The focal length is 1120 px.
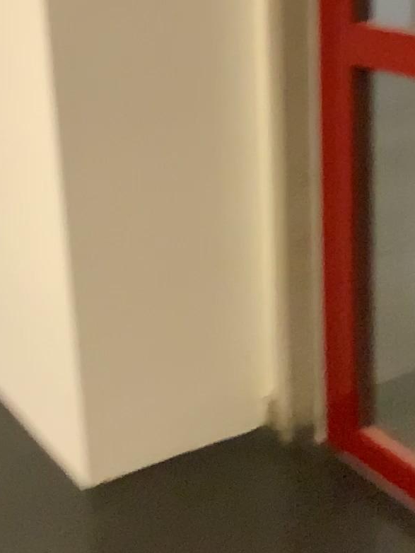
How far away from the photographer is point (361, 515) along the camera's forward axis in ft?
8.78

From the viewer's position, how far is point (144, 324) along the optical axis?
274 centimetres

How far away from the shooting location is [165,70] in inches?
100

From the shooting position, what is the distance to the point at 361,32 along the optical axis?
2327 mm

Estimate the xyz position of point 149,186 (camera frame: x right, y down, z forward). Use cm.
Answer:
(-14, -21, 262)

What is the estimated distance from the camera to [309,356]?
2.79m

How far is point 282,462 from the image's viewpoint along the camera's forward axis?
2893 millimetres

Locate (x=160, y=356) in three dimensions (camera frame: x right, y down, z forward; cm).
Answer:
(-12, 20, 281)

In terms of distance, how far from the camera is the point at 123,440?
9.28 ft

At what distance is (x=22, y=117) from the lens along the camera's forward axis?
8.11 ft

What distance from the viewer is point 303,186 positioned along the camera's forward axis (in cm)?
262
